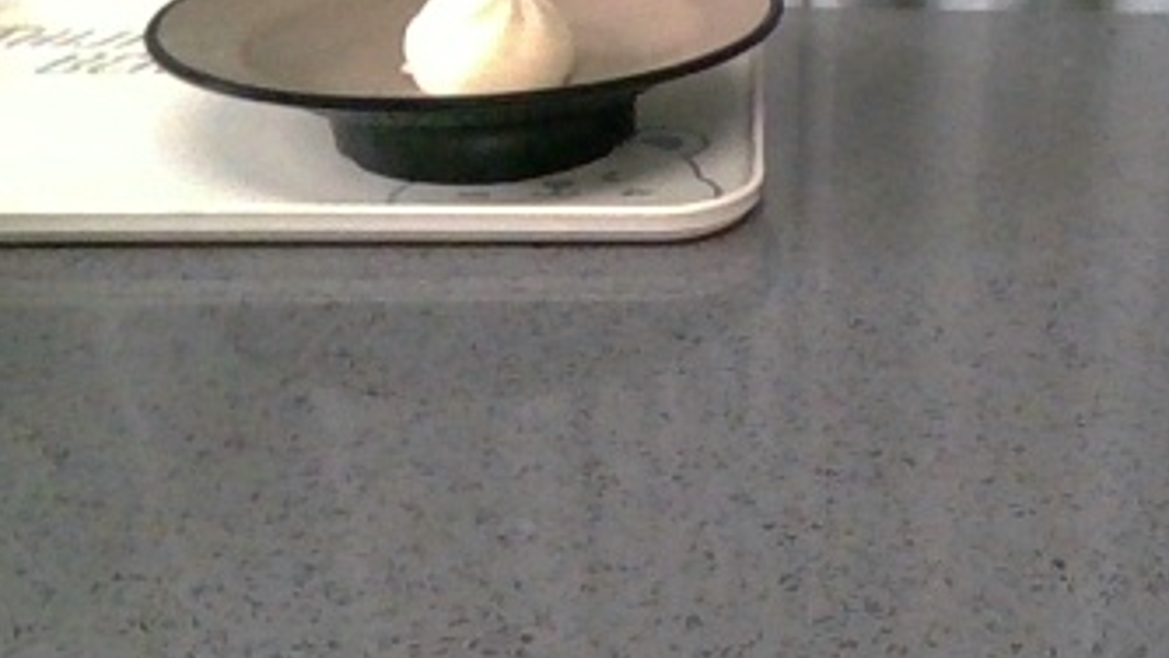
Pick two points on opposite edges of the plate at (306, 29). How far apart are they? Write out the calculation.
True size ≈ 19.3 cm
Edges: (152, 56), (736, 56)
Size in the image = 736 - 152 = 584 px
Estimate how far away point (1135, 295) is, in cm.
42.5
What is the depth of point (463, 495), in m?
0.328
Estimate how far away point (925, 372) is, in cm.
38.2
